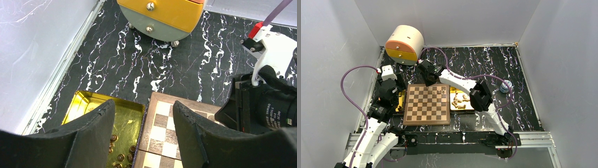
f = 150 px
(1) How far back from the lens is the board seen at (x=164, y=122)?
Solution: around 14.2in
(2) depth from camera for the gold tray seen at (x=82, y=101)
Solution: around 15.0in
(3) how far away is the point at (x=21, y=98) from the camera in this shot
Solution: around 14.6in
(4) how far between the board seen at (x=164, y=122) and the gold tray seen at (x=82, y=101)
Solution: around 8.4in
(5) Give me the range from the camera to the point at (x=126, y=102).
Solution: around 14.5in
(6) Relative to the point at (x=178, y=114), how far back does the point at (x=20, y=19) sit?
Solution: around 7.9in
